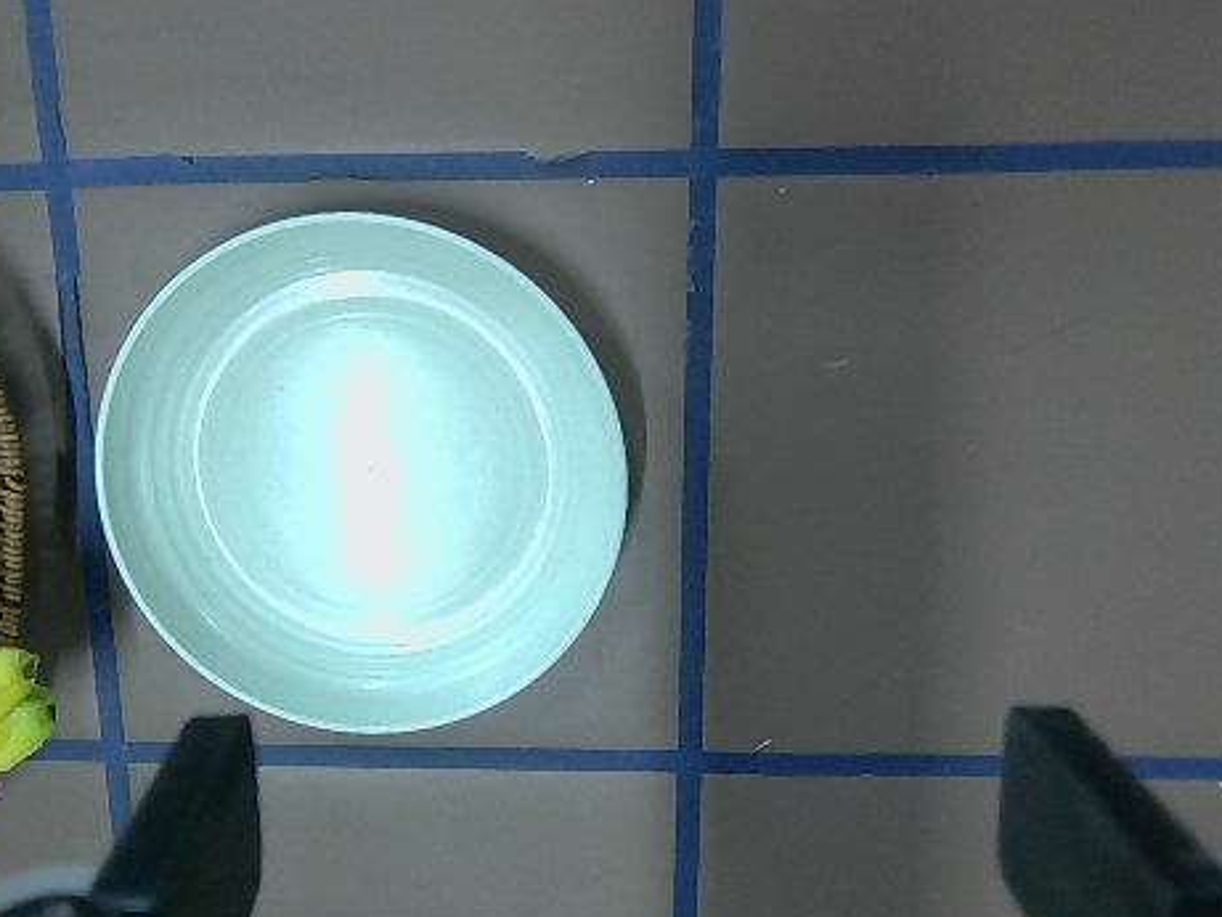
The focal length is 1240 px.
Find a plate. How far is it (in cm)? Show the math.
Location: (361, 459)
Edge pixels: (96, 473), (626, 473)
Size in pixels = 626 - 96 = 530 px
True size: about 19.6 cm
Distance from the camera = focal length * true size / size in pixels = 1240 * 19.6 / 530 = 45.9 cm
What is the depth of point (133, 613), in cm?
50.1
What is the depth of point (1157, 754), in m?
0.489
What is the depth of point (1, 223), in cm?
46.6
